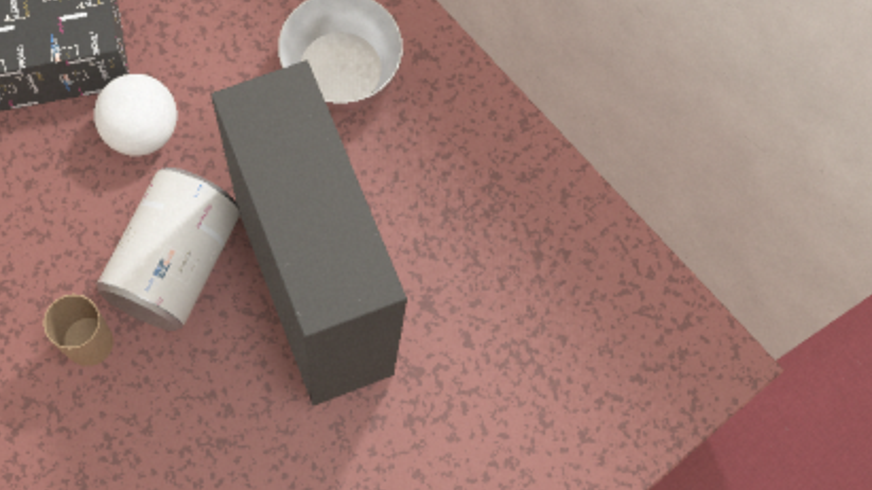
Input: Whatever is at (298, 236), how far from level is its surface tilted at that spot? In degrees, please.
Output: 0°
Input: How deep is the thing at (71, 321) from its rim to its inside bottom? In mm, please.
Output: 61 mm
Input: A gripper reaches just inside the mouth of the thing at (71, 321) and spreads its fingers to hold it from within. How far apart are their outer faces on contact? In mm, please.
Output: 40 mm
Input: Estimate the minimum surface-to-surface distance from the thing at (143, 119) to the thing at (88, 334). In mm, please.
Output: 132 mm
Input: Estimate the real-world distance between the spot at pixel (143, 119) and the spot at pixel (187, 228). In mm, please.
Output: 103 mm
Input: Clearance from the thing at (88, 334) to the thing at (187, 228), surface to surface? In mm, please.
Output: 12 mm
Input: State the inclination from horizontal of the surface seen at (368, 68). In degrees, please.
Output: 1°
